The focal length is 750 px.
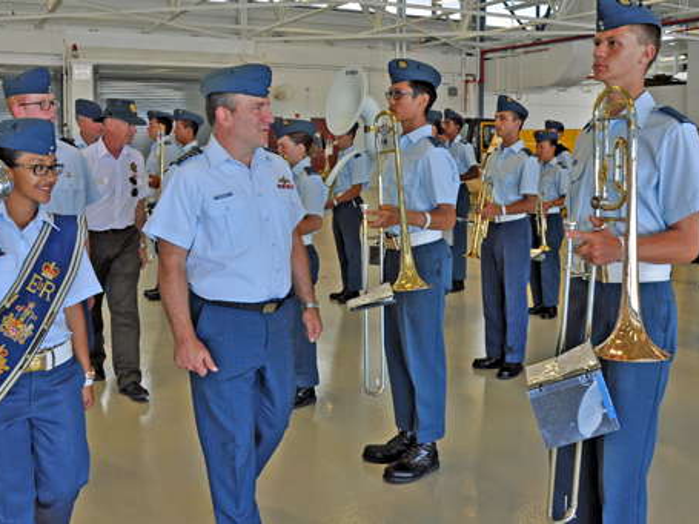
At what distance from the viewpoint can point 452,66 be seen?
22247 mm

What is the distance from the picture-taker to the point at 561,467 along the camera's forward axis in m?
2.49

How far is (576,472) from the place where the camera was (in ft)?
7.34

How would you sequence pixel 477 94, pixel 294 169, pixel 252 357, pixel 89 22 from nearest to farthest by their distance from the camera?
pixel 252 357 → pixel 294 169 → pixel 89 22 → pixel 477 94

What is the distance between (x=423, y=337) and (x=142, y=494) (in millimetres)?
1529

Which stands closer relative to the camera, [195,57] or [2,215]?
[2,215]

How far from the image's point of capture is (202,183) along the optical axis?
2.61 meters

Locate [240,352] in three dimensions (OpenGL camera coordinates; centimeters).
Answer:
(-38, -32, -264)

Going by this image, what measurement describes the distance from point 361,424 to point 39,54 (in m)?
16.5

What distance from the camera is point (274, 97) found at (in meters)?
20.1

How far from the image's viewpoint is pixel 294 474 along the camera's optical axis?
3772mm

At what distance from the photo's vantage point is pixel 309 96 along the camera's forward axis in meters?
20.7

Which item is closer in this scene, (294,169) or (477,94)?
(294,169)

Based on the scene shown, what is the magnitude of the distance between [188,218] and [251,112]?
44 centimetres

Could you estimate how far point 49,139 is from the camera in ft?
7.97

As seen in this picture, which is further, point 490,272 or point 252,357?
point 490,272

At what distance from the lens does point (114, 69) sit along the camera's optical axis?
729 inches

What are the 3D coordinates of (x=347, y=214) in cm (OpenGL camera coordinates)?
(-2, 52, -815)

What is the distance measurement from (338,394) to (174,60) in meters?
15.8

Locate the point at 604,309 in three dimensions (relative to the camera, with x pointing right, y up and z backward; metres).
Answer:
(0.80, -0.15, -2.32)

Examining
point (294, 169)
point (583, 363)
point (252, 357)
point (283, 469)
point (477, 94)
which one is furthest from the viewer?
point (477, 94)

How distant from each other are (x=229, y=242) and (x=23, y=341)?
723 millimetres

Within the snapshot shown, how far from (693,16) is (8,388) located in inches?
671
